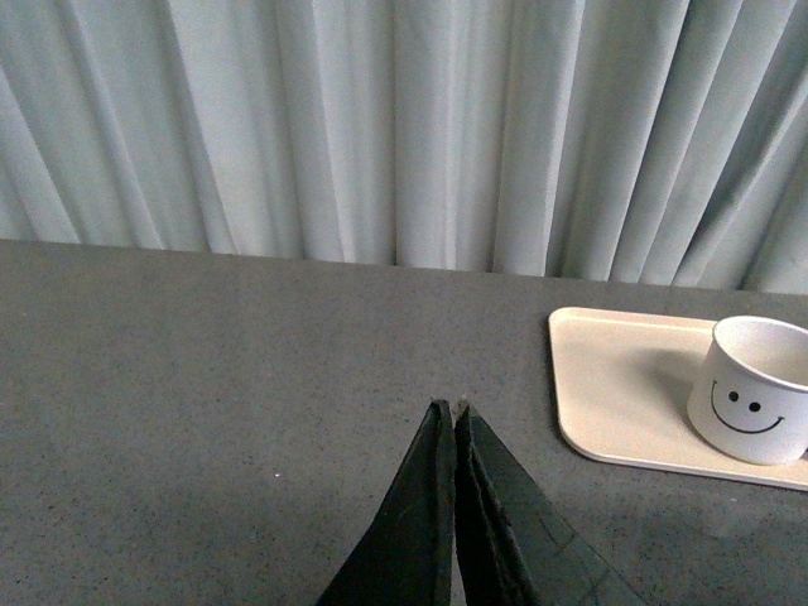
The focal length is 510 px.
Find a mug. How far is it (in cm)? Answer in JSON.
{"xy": [748, 403], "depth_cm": 36.1}
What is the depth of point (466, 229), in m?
0.668
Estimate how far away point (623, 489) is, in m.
0.369
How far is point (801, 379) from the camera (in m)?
0.382
